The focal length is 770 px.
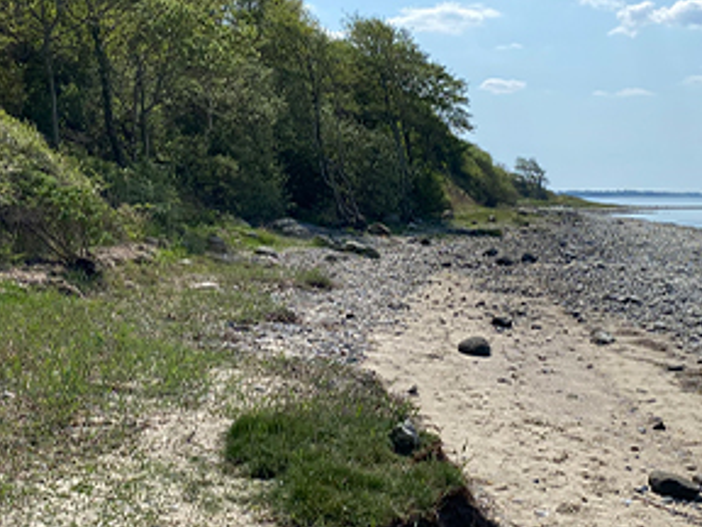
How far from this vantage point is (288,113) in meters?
56.7

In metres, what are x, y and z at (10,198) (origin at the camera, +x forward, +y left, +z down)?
(22.84, 9.60, -1.90)

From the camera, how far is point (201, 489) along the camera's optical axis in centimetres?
965

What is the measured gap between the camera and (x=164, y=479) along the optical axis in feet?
32.2

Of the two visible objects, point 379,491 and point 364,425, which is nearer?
point 379,491

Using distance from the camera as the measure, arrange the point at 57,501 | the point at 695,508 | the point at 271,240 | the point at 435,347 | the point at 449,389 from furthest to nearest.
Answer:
the point at 271,240 > the point at 435,347 > the point at 449,389 > the point at 695,508 > the point at 57,501

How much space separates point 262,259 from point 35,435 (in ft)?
72.0

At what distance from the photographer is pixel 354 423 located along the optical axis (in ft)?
38.3

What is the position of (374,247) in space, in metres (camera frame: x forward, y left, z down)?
(43.31, -1.40, -0.95)

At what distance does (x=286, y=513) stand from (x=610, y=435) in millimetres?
7514

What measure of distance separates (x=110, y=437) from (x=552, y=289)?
1049 inches

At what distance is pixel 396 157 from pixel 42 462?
185ft

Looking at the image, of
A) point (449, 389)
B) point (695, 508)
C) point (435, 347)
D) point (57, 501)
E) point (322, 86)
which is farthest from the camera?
point (322, 86)

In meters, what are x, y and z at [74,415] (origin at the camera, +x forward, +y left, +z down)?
(11.45, 3.84, 2.11)

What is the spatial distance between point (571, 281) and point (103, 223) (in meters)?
21.8

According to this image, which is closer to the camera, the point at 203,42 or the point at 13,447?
the point at 13,447

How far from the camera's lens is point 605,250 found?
5420 centimetres

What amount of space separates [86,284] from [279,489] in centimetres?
1341

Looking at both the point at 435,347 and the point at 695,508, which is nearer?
the point at 695,508

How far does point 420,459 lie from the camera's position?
1057cm

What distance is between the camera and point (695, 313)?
1140 inches

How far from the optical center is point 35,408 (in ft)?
37.6

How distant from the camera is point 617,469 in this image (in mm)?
12251
